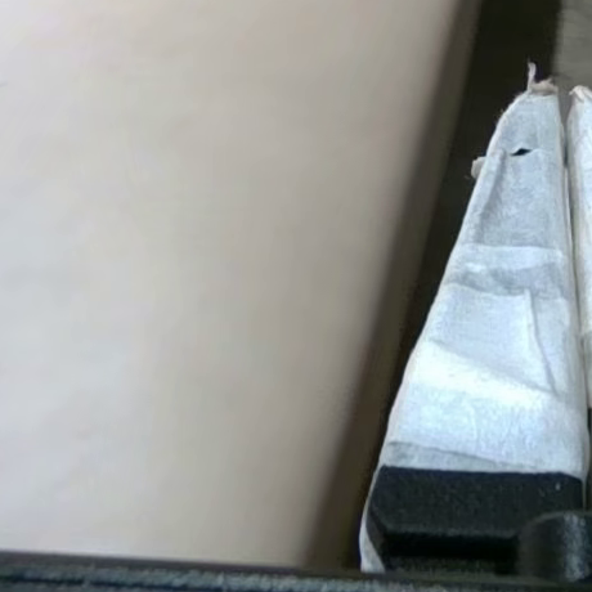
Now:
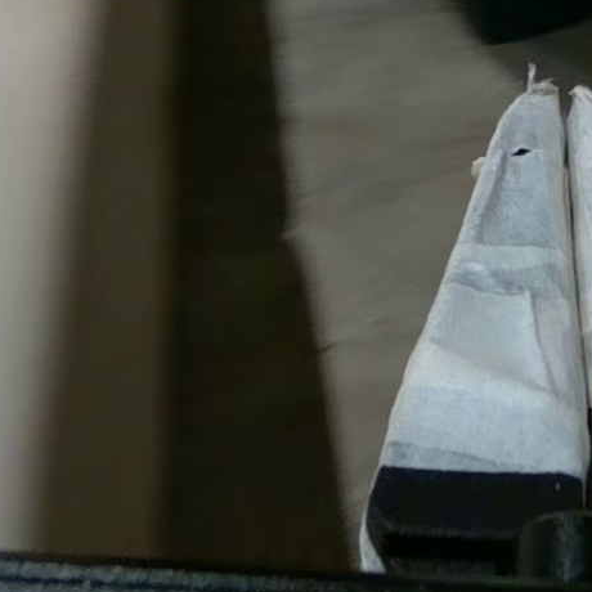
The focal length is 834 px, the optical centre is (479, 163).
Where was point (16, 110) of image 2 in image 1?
out of view
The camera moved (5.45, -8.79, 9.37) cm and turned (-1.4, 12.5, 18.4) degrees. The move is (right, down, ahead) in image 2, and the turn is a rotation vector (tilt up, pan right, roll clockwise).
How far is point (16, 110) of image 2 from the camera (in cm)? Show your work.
Same point in image 1: out of view, so can't triangulate
Depth ≈ 48.7 cm
